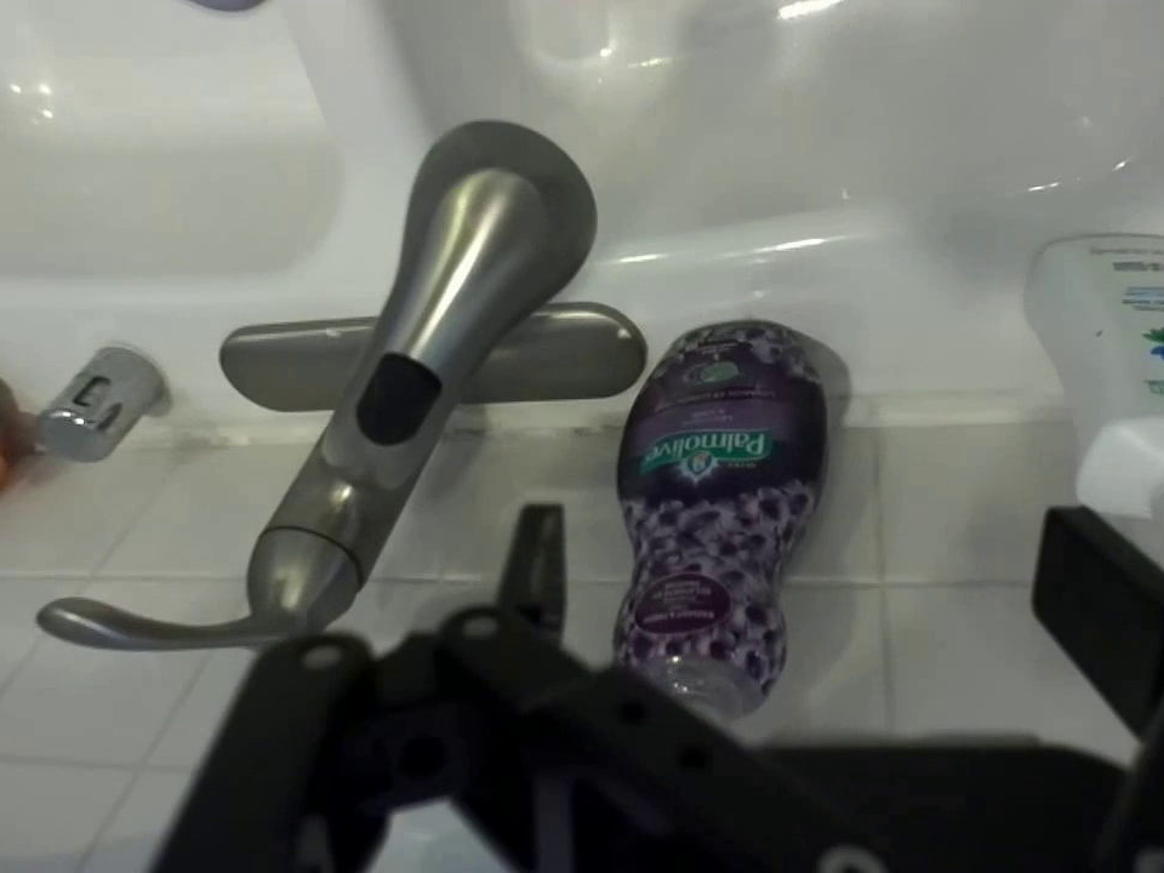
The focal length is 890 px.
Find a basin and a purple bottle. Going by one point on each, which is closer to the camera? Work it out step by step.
Basin: at (95, 143), depth ≈ 65.7 cm
Purple bottle: at (719, 480), depth ≈ 38.0 cm
Compare the depths: 38.0 < 65.7
Closer: purple bottle
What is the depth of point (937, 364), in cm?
46.3
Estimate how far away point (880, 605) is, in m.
0.41
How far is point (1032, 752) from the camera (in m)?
0.10
